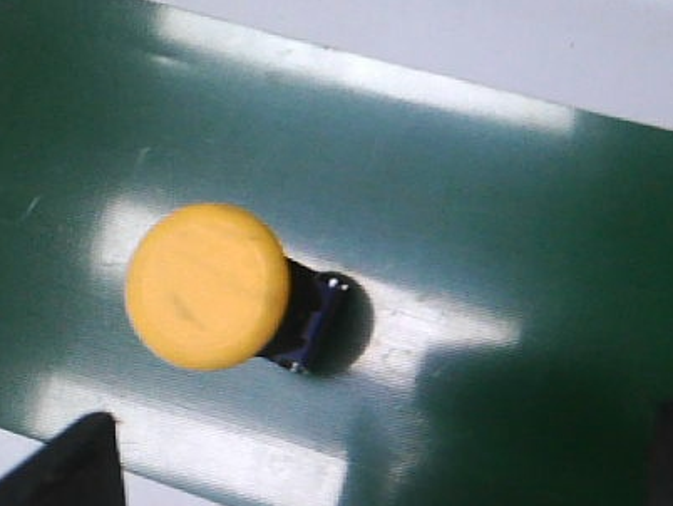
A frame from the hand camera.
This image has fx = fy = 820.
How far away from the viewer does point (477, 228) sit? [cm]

25.1 cm

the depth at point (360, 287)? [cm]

25.5 cm

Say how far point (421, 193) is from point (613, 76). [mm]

117 mm

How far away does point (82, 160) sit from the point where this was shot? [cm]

27.9 cm

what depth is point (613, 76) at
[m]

0.321 m

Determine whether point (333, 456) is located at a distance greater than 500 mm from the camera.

no

